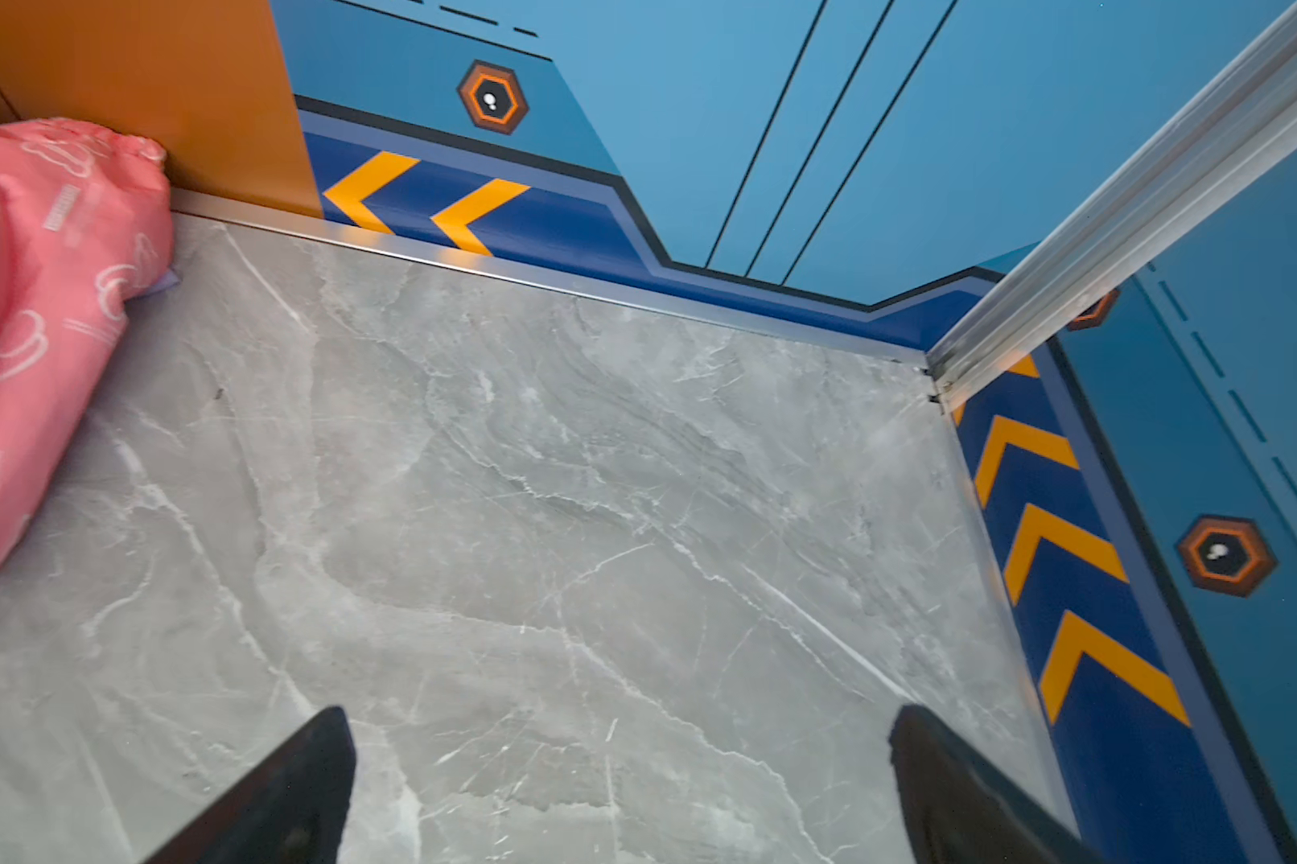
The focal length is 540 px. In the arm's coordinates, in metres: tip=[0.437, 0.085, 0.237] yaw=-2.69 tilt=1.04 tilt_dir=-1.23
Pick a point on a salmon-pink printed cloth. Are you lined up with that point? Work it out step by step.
Salmon-pink printed cloth: pixel (42, 195)
Going straight down, the gripper lands at: (534, 772)
Offset right in the picture: about -0.301 m
Offset up in the picture: about 0.260 m
Picture right, in the arm's axes = (cos(yaw), sin(yaw)) = (cos(-2.69), sin(-2.69)) = (-0.900, -0.436)
Picture up, in the arm's axes = (-sin(yaw), cos(yaw)) = (0.436, -0.900)
Move = offset right * picture right + offset up * picture up = -0.301 * (-0.900, -0.436) + 0.260 * (0.436, -0.900) = (0.384, -0.103) m
New position = tip + move = (0.437, 0.085) + (0.384, -0.103) = (0.821, -0.018) m
Length of the move = sqrt(0.384^2 + (-0.103)^2) = 0.398 m
Lined up (within 0.02 m)? 0.398 >= 0.02, so no
